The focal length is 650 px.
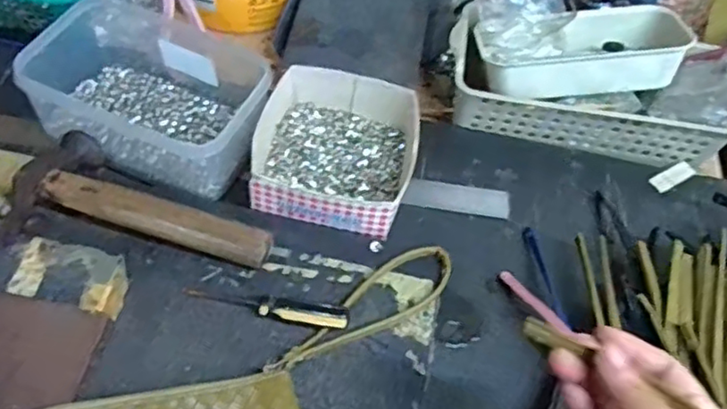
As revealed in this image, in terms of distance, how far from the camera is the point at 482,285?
55.8 centimetres

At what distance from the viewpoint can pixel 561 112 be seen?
24.85 inches

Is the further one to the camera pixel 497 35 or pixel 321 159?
pixel 497 35

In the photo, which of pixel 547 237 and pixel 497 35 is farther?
pixel 497 35

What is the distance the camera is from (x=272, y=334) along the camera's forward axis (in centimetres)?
48.5

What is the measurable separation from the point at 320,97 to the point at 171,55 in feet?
0.488

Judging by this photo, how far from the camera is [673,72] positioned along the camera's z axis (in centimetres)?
61.4

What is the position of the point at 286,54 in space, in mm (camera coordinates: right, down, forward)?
(-80, -155, 667)

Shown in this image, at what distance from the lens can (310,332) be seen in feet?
1.592

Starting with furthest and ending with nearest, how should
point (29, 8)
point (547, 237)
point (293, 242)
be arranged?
point (29, 8), point (547, 237), point (293, 242)

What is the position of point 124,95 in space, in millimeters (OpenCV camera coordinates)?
(-230, -104, 624)

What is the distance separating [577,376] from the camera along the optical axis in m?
0.328

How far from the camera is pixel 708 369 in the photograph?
48.2cm

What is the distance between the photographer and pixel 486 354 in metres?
0.518

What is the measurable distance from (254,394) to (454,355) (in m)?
0.169

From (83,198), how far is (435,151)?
31.9 cm

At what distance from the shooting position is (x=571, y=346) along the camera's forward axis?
33.3 centimetres

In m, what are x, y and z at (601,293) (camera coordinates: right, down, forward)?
(0.194, 0.072, 0.529)

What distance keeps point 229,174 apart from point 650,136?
412 mm

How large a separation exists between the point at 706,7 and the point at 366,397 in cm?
57.6

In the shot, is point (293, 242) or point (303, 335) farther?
point (293, 242)

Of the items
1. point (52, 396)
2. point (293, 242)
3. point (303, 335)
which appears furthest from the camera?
point (293, 242)

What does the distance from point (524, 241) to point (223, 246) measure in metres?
0.269
